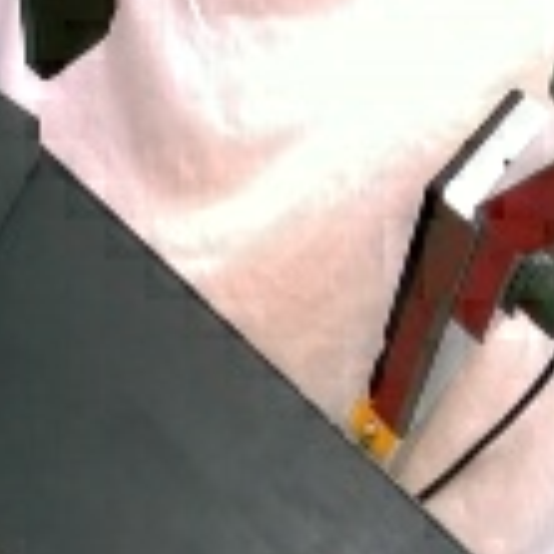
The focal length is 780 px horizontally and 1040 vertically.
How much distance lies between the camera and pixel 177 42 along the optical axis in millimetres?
726

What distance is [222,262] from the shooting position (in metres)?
0.654

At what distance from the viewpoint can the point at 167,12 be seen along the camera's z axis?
0.735 metres

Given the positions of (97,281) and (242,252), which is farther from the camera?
(242,252)

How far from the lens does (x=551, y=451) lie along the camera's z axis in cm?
53.7

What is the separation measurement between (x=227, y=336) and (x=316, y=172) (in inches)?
6.47

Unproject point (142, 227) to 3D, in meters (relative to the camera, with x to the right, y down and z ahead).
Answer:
(-0.122, -0.034, 0.703)

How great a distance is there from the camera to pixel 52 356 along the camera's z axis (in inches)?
19.53

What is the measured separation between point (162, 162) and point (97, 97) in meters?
0.095

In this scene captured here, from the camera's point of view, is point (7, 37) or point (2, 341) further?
point (7, 37)

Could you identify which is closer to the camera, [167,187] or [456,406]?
[456,406]

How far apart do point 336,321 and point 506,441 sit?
0.137 metres

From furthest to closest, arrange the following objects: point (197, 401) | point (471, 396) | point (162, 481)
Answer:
point (471, 396)
point (197, 401)
point (162, 481)

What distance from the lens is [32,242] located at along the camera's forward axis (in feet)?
1.812

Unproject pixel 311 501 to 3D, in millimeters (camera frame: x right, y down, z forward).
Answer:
(20, 99, 459)

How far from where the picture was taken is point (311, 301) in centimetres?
61.6

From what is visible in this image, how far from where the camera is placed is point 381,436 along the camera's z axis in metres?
0.547

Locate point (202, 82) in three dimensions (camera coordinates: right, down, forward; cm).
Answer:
(-6.8, -13.1, 71.0)

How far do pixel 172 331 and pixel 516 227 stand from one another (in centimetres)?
42.9

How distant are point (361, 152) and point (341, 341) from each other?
0.116m

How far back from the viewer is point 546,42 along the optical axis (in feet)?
1.984

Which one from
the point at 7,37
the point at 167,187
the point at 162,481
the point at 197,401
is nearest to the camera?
the point at 162,481

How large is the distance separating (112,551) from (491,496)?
0.868 ft
